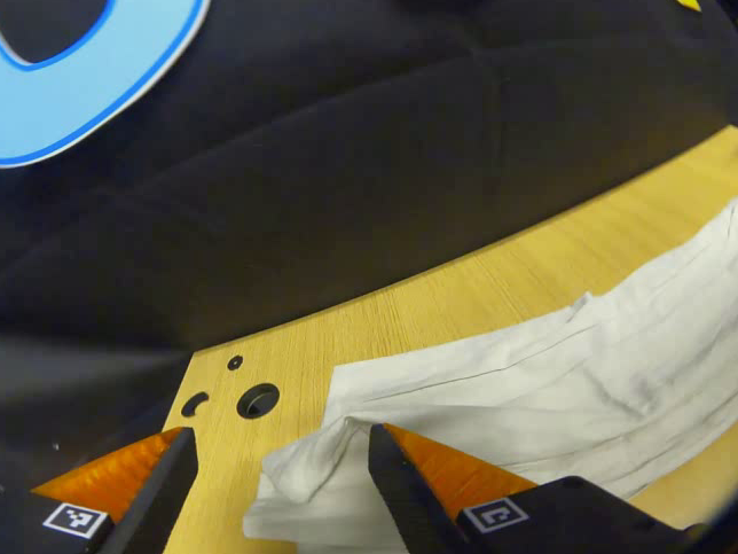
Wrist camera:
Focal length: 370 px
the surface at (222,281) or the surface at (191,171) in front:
the surface at (191,171)
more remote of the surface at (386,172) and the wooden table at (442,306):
the wooden table at (442,306)
